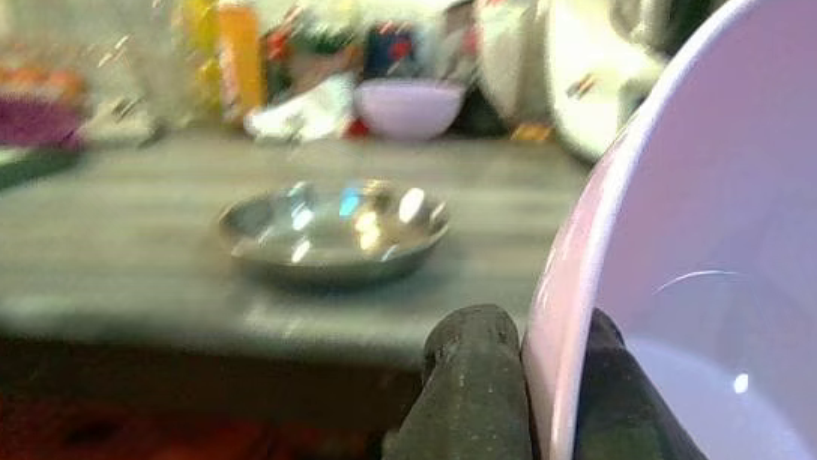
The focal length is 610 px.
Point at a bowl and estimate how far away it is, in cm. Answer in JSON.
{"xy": [410, 108], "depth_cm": 77.3}
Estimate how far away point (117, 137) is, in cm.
72.4
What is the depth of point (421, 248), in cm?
39.1
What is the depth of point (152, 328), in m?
0.35
